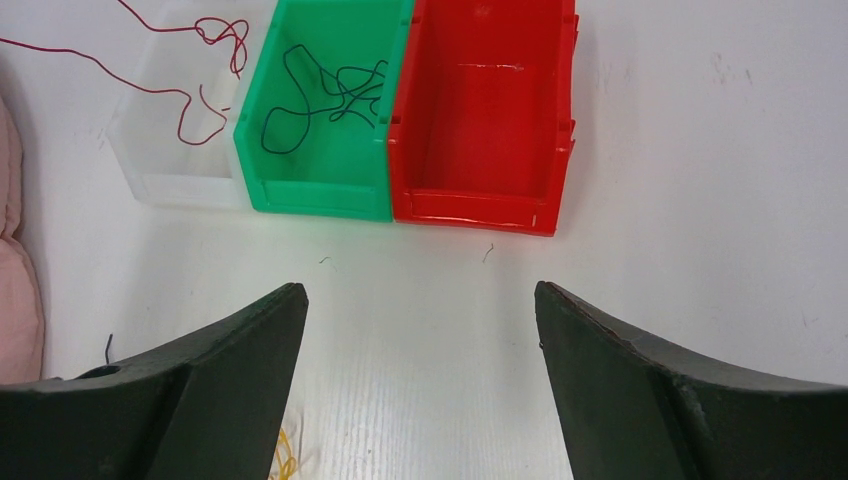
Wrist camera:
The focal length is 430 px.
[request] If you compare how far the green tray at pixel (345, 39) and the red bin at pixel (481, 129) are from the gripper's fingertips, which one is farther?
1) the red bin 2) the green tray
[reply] 2) the green tray
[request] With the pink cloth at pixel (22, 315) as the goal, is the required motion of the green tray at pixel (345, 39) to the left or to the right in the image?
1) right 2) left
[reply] 2) left
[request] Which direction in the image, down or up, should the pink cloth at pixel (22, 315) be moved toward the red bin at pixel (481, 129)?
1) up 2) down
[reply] 1) up
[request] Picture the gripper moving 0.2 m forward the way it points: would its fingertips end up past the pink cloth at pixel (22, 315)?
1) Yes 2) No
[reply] 1) Yes
